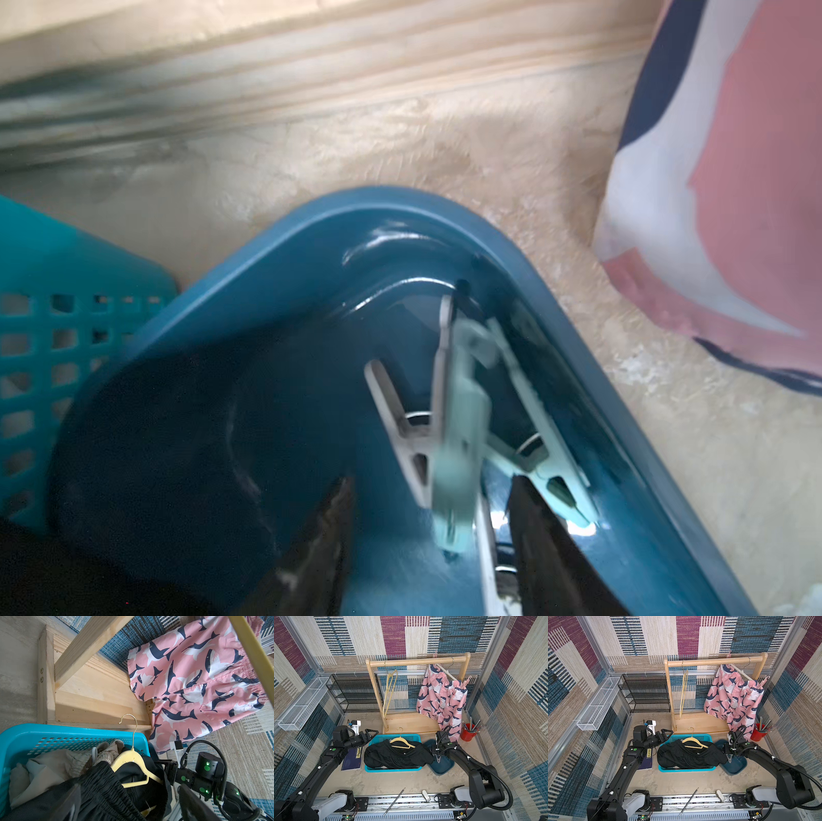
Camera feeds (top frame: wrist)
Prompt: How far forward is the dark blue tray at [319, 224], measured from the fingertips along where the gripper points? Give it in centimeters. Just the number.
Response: 2.9

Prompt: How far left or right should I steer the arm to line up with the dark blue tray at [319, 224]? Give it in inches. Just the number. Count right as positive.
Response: -1.2

